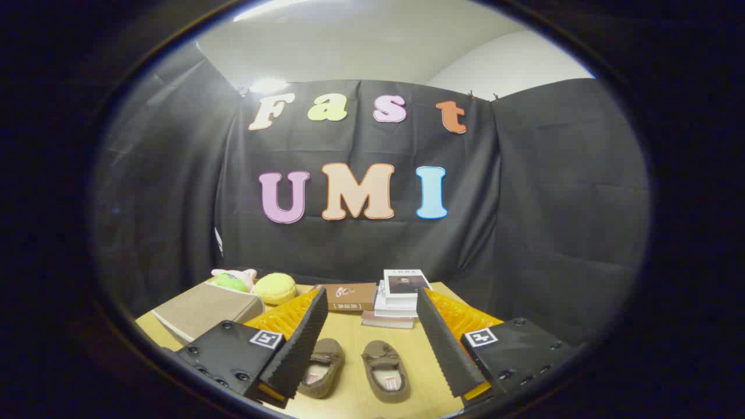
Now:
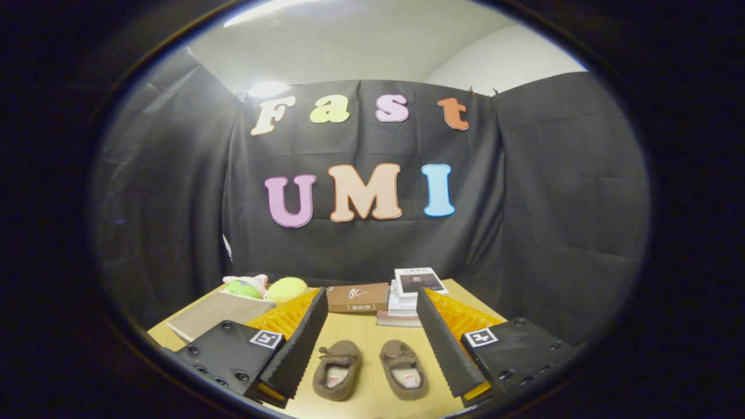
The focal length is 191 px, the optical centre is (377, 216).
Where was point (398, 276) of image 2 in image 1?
[387, 277]
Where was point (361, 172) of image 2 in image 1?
[354, 171]
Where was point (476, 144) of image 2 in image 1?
[473, 148]
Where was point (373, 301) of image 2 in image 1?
[360, 301]
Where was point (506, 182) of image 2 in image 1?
[500, 187]
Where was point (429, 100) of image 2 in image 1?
[428, 102]
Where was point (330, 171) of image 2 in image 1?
[324, 169]
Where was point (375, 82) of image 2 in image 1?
[374, 83]
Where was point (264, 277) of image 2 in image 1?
[253, 271]
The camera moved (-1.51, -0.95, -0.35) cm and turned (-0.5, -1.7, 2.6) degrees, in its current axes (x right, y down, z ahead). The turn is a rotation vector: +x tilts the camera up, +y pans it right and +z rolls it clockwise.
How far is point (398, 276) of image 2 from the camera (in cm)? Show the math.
In image 1: (387, 277)
Lens distortion: too large to triangulate
Estimated depth: about 75.9 cm
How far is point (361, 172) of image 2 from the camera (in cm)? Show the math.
In image 1: (354, 171)
Lens distortion: too large to triangulate
Estimated depth: about 98.9 cm
